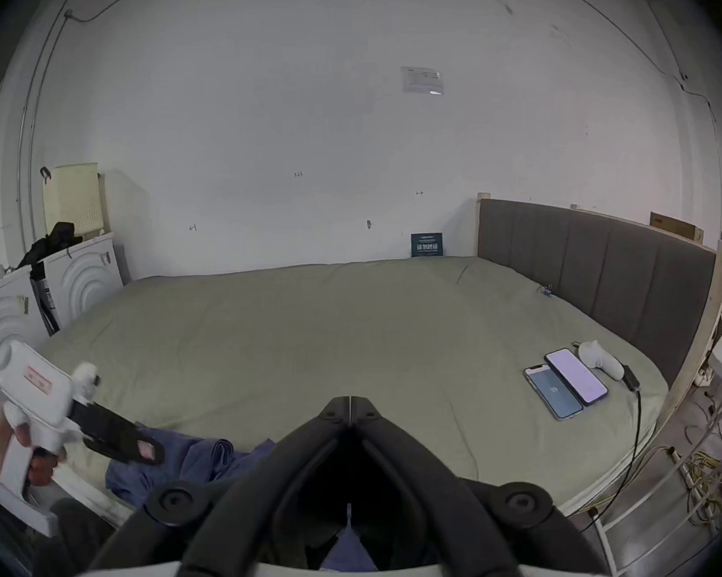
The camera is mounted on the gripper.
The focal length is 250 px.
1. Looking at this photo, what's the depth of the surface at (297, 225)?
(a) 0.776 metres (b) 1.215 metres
(b)
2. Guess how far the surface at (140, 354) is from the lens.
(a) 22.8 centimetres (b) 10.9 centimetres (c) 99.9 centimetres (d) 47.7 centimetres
(d)
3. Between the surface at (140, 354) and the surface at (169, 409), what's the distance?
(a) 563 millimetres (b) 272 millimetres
(b)
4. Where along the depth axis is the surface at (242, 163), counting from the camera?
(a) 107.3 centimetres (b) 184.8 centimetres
(a)
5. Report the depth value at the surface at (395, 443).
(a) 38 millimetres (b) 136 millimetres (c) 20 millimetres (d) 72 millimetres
(d)
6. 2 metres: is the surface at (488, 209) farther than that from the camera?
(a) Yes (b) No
(b)
